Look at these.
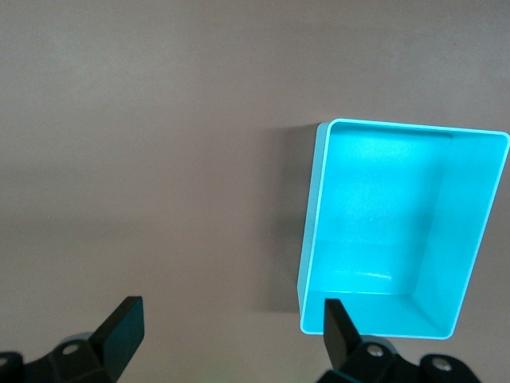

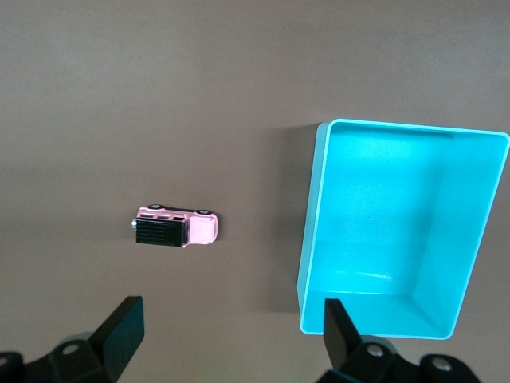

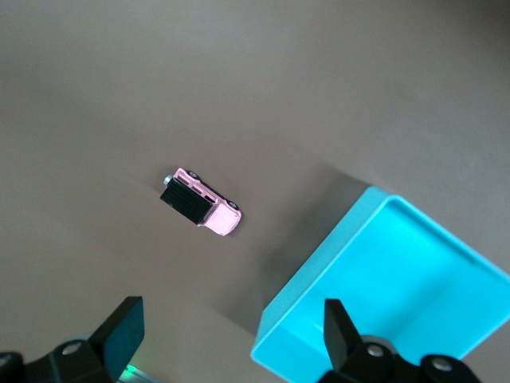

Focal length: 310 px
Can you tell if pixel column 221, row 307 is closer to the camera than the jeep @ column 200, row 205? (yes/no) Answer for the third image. no
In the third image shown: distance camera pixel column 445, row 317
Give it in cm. Close to 49.2cm.
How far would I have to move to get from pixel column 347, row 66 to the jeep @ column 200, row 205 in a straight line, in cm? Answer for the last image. ~29.6cm
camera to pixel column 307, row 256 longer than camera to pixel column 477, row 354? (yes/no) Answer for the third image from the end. no
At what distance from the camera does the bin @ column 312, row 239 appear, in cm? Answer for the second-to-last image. Around 44.0cm.
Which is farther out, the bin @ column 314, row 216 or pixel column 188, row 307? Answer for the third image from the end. pixel column 188, row 307
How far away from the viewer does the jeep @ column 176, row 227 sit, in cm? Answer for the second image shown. The jeep @ column 176, row 227 sits about 45.7cm away.
